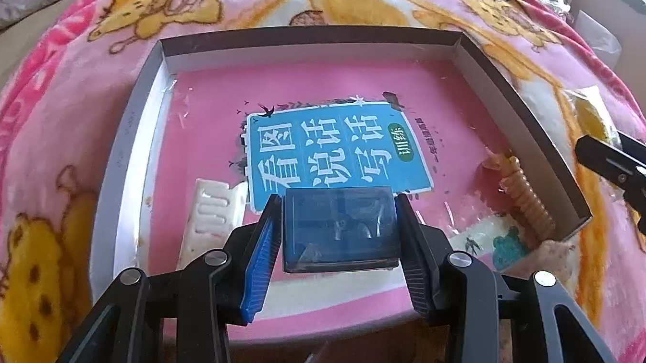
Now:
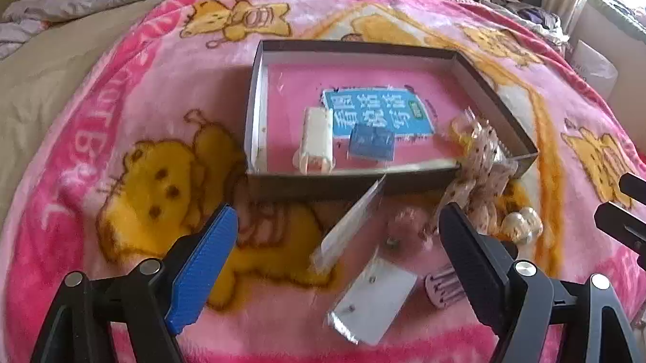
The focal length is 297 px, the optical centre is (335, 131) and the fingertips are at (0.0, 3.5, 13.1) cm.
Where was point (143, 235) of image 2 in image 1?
out of view
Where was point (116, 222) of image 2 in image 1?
[3, 343]
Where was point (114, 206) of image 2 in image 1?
out of view
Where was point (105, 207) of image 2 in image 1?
out of view
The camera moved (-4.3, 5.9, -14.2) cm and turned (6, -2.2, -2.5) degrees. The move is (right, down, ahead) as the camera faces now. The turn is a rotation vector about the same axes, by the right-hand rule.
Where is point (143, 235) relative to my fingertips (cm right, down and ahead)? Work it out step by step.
In image 1: out of view, so can't triangulate
Depth by eye: about 18.7 cm
Right of the camera: about -15.1 cm
Down from the camera: about 8.2 cm
Offset = (right, down, depth) - fingertips = (-15.1, 8.2, 18.7) - (0.0, 3.5, 13.1) = (-15.1, 4.7, 5.6) cm
Is that point where the fingertips would close? no
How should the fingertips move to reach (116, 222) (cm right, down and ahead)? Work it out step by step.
In image 1: (3, 343)
Lens distortion: too large to triangulate
Depth by eye: about 18.2 cm
Right of the camera: about -17.6 cm
Down from the camera: about 7.3 cm
Offset = (right, down, depth) - fingertips = (-17.6, 7.3, 18.2) - (0.0, 3.5, 13.1) = (-17.6, 3.8, 5.1) cm
Is that point where the fingertips would close? no
